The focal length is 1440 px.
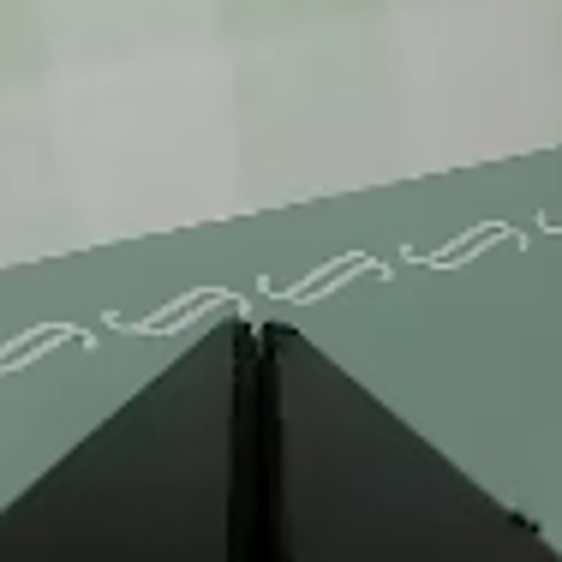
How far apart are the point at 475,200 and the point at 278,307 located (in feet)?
0.174

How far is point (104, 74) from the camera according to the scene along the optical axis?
11.94 inches

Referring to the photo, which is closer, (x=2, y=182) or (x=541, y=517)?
(x=2, y=182)

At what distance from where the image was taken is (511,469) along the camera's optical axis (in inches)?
13.87

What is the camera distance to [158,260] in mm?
316

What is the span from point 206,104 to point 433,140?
55 millimetres

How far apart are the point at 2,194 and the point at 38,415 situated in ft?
0.163

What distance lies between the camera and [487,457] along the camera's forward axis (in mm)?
350

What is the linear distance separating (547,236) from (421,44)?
0.186 feet

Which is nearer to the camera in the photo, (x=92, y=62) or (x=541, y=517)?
(x=92, y=62)

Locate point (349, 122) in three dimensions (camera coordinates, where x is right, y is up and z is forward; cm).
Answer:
(1.5, 3.6, 32.2)

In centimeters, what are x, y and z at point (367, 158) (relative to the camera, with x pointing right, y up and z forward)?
(2.0, 2.8, 32.5)

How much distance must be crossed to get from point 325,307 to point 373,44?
0.061 meters

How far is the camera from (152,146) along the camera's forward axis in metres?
0.310

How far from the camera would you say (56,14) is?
0.297m

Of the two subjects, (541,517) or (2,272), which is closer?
(2,272)

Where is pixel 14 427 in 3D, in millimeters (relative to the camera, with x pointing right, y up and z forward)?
(-58, -32, 315)

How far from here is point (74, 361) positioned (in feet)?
1.036

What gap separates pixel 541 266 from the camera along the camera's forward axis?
34.4 cm

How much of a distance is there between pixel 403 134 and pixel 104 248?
73 mm

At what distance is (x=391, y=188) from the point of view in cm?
32.8
